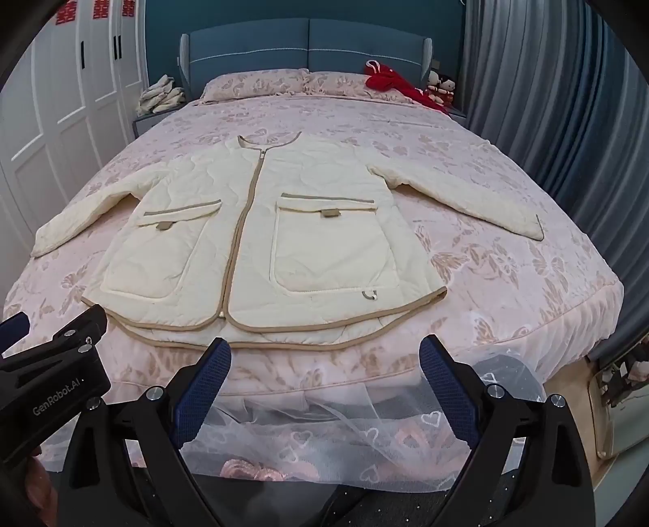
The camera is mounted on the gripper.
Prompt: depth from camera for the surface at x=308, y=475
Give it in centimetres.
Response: 18.1 centimetres.

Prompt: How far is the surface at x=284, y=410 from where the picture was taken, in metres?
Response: 0.223 metres.

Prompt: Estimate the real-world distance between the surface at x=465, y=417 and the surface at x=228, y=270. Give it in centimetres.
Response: 28.7 centimetres.

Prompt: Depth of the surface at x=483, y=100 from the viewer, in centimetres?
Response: 131.3 centimetres.

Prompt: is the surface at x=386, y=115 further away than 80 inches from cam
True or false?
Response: False.

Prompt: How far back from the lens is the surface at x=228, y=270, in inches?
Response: 11.5 inches.

